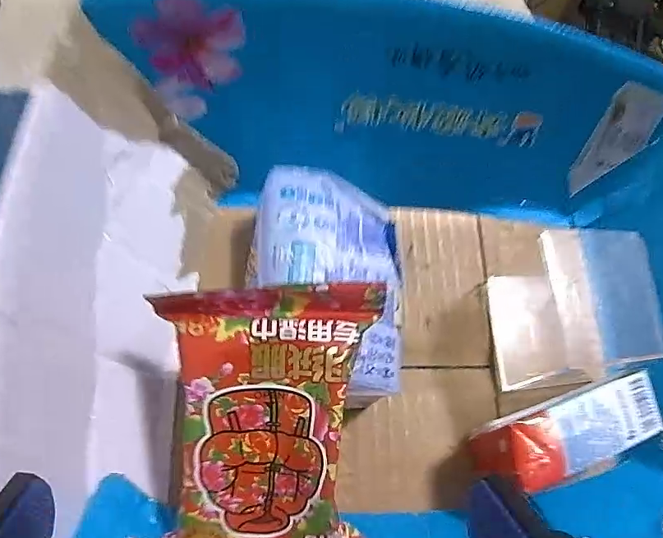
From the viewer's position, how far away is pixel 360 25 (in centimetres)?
22.6

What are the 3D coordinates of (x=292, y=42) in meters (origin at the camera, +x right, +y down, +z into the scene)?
(-0.016, -0.111, 0.230)

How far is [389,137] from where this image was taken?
0.924 ft

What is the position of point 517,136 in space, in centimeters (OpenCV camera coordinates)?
(11.3, -8.0, 28.3)

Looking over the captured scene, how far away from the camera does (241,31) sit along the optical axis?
0.725 feet

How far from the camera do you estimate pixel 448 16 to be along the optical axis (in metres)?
0.224

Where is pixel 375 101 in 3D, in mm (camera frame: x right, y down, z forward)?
(25, -90, 262)

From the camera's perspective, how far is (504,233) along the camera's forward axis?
279 millimetres

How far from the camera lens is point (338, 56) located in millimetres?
239

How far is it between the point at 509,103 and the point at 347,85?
0.093 meters

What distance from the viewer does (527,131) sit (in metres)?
0.280

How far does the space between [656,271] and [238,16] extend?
0.275 metres

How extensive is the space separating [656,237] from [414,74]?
0.179 metres

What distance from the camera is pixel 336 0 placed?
215 mm

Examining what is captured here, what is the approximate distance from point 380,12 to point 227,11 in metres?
0.072

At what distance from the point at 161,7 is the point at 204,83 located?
0.159 ft

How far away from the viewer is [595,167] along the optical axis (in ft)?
0.984
